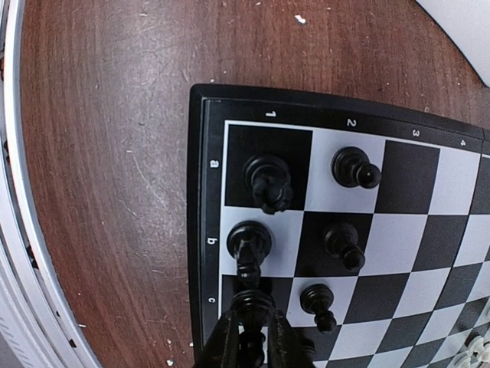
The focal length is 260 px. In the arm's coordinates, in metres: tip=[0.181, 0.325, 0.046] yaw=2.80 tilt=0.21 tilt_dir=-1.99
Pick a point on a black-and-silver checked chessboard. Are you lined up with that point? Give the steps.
Black-and-silver checked chessboard: at (407, 312)
Where the gripper would land: (253, 321)
Offset right in the picture: about 0.089 m
Offset up in the picture: about -0.027 m, ignoring height (the point only appears above the landing spot because of the viewpoint)
Picture right, in the arm's axes = (cos(yaw), sin(yaw)) = (cos(2.80), sin(2.80)) = (-0.942, 0.335)
Picture up, in the arm's axes = (-sin(yaw), cos(yaw)) = (-0.335, -0.942)
Move = offset right * picture right + offset up * picture up = 0.089 * (-0.942, 0.335) + (-0.027) * (-0.335, -0.942) = (-0.075, 0.055) m
Target = tip + move = (0.181, 0.325) + (-0.075, 0.055) = (0.106, 0.380) m
Distance to move = sqrt((-0.075)^2 + 0.055^2) = 0.093 m
Lined up (within 0.02 m)? 0.093 >= 0.02, so no
